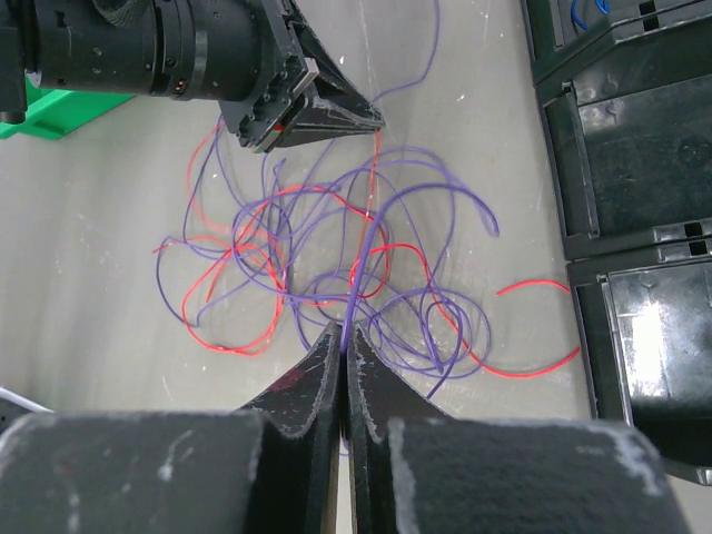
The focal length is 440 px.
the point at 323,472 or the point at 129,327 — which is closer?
the point at 323,472

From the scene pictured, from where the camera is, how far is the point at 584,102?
0.303 meters

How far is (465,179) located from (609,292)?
0.433ft

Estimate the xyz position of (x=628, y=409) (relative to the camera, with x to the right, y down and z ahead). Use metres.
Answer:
(0.160, 0.082, 0.253)

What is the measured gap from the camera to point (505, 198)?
326 mm

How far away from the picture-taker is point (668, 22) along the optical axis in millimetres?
226

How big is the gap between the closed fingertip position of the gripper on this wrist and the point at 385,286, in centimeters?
20.9

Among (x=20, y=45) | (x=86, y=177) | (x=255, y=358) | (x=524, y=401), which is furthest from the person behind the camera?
(x=86, y=177)

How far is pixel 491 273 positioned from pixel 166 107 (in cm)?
36.5

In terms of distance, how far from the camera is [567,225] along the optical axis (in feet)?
0.924

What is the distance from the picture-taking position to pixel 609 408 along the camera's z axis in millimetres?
262

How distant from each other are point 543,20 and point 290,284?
273 mm

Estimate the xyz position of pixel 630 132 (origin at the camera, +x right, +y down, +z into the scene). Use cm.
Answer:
(18.8, -9.5, 29.6)

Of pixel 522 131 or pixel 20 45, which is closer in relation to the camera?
pixel 20 45

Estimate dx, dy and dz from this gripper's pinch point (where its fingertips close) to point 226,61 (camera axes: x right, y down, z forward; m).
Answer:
(-0.066, -0.132, 0.083)

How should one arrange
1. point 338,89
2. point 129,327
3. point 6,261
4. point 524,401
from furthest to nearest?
point 6,261
point 129,327
point 524,401
point 338,89

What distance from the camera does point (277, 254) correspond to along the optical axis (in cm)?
39.2

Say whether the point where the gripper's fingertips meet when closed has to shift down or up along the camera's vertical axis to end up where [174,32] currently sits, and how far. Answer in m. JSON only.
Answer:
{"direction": "up", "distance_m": 0.135}

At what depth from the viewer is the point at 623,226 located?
29.5 cm

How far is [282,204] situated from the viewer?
1.292 feet

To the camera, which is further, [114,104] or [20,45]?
[114,104]

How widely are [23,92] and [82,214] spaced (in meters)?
0.353

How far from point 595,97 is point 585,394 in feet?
0.673

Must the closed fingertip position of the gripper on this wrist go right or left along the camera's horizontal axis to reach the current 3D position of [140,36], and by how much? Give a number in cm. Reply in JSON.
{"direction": "left", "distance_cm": 9.6}

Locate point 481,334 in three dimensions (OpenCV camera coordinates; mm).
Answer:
(94, 48, 327)

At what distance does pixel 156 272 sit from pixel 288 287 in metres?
0.154

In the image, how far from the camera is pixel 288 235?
1.279 ft
